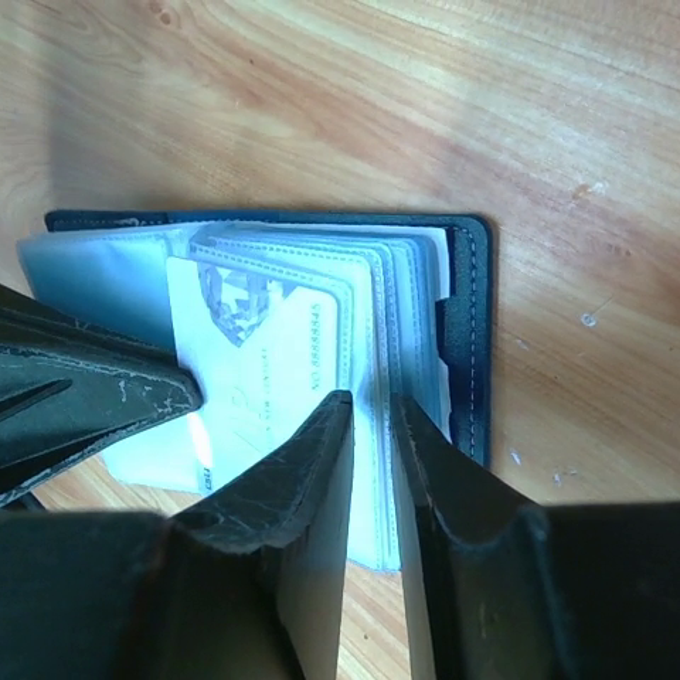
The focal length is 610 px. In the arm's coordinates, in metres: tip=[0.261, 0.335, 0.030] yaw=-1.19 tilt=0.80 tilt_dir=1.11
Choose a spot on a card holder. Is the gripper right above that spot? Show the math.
Card holder: pixel (466, 310)
Where the gripper would land: (363, 405)
Gap right in the image ≈ 0.022 m
Gap up in the image ≈ 0.026 m
Image right, in the arm's axes = (cos(yaw), sin(yaw)) = (cos(-1.19), sin(-1.19)) = (0.372, -0.928)
Image up, in the arm's axes = (-sin(yaw), cos(yaw)) = (0.928, 0.372)
Move = gap right × image right + gap up × image up = 0.022 × (0.372, -0.928) + 0.026 × (0.928, 0.372) = (0.032, -0.011) m
Goal = tip + move = (0.261, 0.335) + (0.032, -0.011) = (0.293, 0.324) m
Length of the move = √(0.032² + (-0.011)²) = 0.034 m
Lined up (within 0.02 m)? 0.034 ≥ 0.02, so no
